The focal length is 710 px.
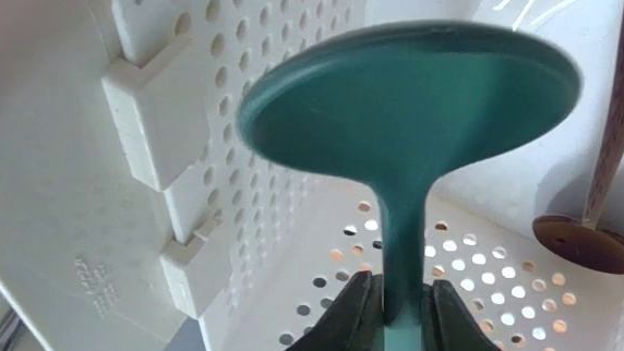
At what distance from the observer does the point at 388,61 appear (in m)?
0.100

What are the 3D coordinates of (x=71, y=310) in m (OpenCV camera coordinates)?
(-0.045, 0.026, 0.141)

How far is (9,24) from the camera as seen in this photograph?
0.105 meters

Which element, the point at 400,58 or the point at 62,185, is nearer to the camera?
the point at 400,58

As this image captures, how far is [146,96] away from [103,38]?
0.011 m

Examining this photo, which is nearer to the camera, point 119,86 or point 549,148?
point 119,86

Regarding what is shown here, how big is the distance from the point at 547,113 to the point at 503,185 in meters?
0.155

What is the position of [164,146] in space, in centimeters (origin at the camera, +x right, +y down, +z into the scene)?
(-2.6, -0.5, 13.4)

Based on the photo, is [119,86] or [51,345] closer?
[119,86]

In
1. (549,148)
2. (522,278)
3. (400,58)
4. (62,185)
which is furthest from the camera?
(522,278)

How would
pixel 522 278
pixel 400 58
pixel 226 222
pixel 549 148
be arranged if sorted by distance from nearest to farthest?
pixel 400 58
pixel 226 222
pixel 549 148
pixel 522 278

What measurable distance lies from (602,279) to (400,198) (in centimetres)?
16.9

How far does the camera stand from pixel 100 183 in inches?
5.23

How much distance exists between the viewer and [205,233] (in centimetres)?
17.1

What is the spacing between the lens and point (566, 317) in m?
0.249

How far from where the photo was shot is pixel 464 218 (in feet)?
0.903

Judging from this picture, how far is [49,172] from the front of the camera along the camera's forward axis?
11.8cm

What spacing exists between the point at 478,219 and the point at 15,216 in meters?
0.196

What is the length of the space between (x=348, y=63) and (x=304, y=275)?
0.161m

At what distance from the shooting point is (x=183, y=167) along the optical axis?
146 millimetres

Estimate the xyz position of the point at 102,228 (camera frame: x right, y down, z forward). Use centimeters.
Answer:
(-3.9, 1.0, 13.9)

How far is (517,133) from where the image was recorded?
0.109m

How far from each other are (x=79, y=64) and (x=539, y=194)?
18.0 centimetres
